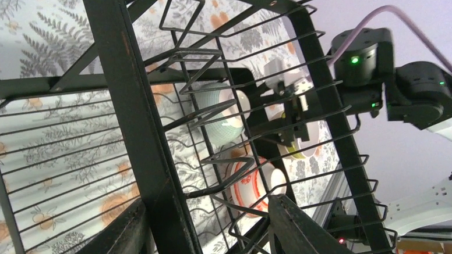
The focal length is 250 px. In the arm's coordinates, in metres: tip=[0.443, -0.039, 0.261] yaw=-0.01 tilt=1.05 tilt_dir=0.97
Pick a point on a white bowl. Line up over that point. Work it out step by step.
White bowl: pixel (249, 191)
Going straight down, the gripper lands at: (50, 214)
Gap right in the image ≈ 0.283 m
Gap up in the image ≈ 0.035 m
Image right, in the arm's axes = (cos(yaw), sin(yaw)) = (cos(-0.01), sin(-0.01)) = (1.000, -0.010)
Image up, in the arm's axes = (-sin(yaw), cos(yaw)) = (0.010, 1.000)
Move = gap right * image right + gap up * image up = 0.283 * (1.000, -0.010) + 0.035 * (0.010, 1.000) = (0.283, 0.032) m
Target = tip + move = (0.443, -0.039) + (0.283, 0.032) = (0.726, -0.007) m
Distance to move = sqrt(0.283^2 + 0.032^2) = 0.285 m
Lined up before the move (within 0.02 m)? 0.285 >= 0.02, so no
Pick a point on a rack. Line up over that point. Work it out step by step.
Rack: pixel (125, 82)
Going straight down, the gripper lands at: (50, 214)
Gap right in the image ≈ -0.038 m (measured in the arm's xy plane; from this camera angle, the point appears right of the landing spot)
Gap up in the image ≈ 0.040 m
Image right, in the arm's axes = (cos(yaw), sin(yaw)) = (cos(-0.01), sin(-0.01)) = (1.000, -0.010)
Image up, in the arm's axes = (-sin(yaw), cos(yaw)) = (0.010, 1.000)
Move = gap right * image right + gap up * image up = -0.038 * (1.000, -0.010) + 0.040 * (0.010, 1.000) = (-0.038, 0.040) m
Target = tip + move = (0.443, -0.039) + (-0.038, 0.040) = (0.405, 0.001) m
Distance to move = sqrt((-0.038)^2 + 0.040^2) = 0.055 m
Lined up before the move (within 0.02 m)? 0.055 >= 0.02, so no
